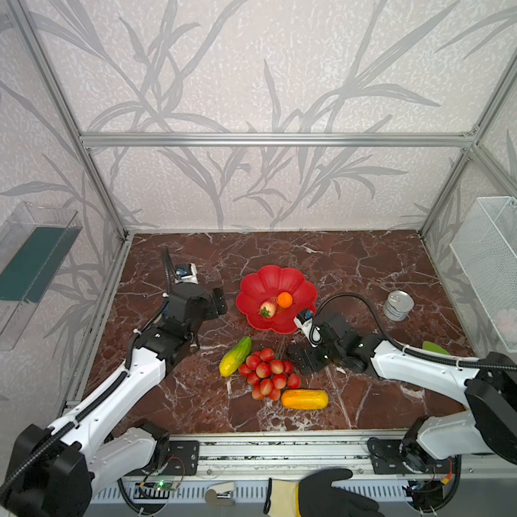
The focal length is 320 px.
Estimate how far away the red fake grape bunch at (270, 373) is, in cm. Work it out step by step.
Opposite edges: (258, 350), (281, 396)
Real size ≈ 12.9 cm
Size in the image = √((281 − 258)² + (396 − 350)²) = 51 px
Distance from the camera = focal length × real size / size in the image = 320 × 12.9 / 51 = 80.9 cm
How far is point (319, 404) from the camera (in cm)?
80.6
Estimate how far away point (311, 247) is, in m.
1.199
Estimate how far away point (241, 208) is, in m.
1.203
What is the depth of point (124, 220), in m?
1.229
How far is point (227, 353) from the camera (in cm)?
88.6
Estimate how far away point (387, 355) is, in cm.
59.1
